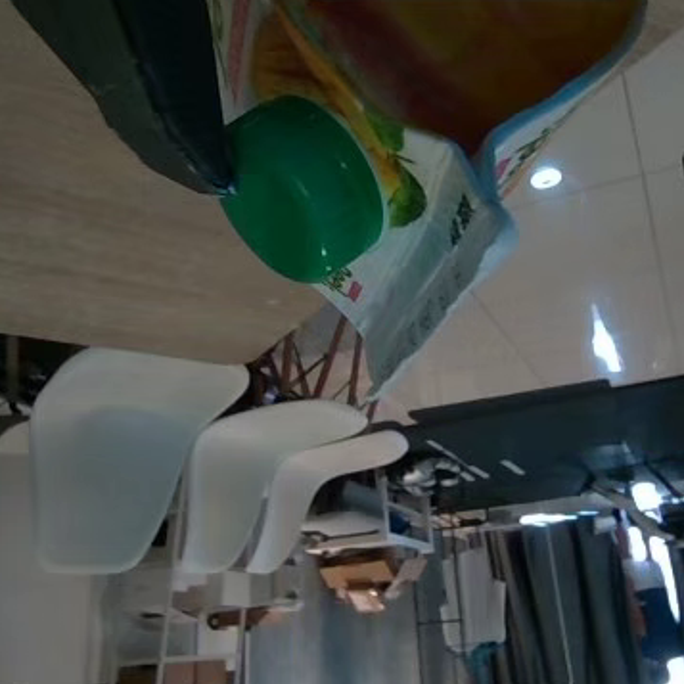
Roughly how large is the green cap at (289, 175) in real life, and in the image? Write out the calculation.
Real size ≈ 2.8 cm
Endpoints: (247, 112), (348, 263)
Size in the image = √((348 - 247)² + (263 - 112)²) = 182 px
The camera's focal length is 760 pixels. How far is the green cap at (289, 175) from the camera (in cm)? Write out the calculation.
Distance from the camera = focal length × real size / size in the image = 760 × 2.8 / 182 = 11.7 cm
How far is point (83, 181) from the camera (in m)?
0.49
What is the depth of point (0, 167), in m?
0.47
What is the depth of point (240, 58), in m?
0.13
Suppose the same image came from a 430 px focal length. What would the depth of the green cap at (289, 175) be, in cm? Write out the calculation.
Distance from the camera = focal length × real size / size in the image = 430 × 2.8 / 182 = 6.6 cm
